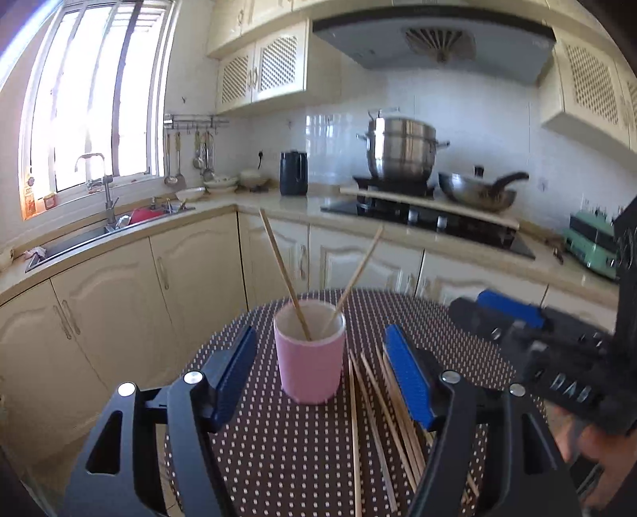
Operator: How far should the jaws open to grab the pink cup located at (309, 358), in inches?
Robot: About 3 in
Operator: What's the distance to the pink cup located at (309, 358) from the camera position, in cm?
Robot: About 24 cm
